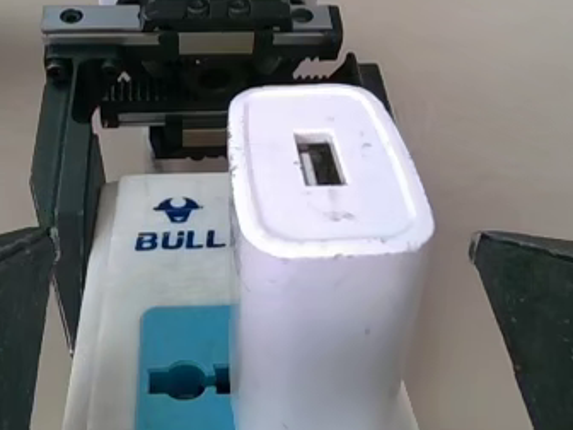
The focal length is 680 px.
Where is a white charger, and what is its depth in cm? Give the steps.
Position in the image: (329, 280)
Opposite edges: (235, 285), (418, 281)
Size in the image = √((418 − 235)² + (285 − 281)²) = 183 px
Physical size ≈ 2.2 cm
Depth = focal length × physical size / size in the image = 680 × 2.2 / 183 = 8.2 cm
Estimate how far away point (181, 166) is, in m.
0.20
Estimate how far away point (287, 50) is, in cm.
17.0
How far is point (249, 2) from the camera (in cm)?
16.0
